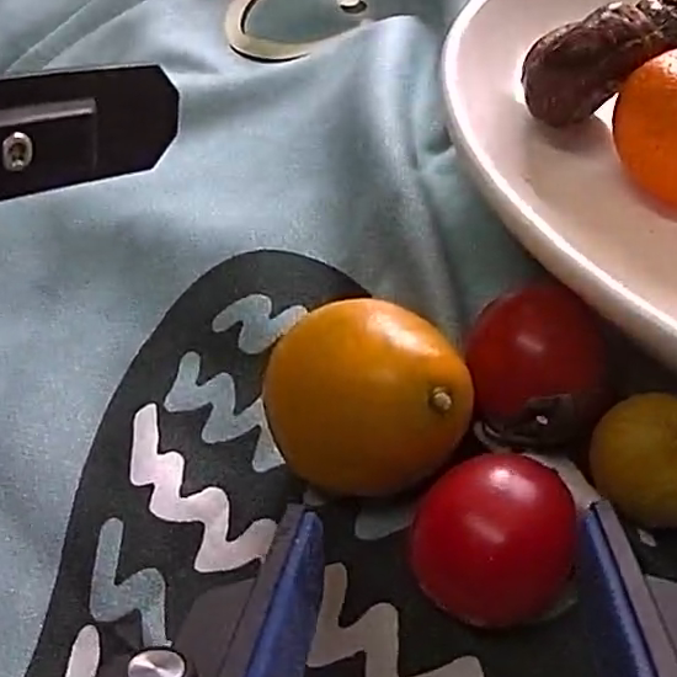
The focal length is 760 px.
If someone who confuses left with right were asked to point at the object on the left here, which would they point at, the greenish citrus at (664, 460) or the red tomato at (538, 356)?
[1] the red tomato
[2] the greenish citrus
[2]
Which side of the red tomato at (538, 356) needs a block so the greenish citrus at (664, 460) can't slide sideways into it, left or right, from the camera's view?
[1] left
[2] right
[2]
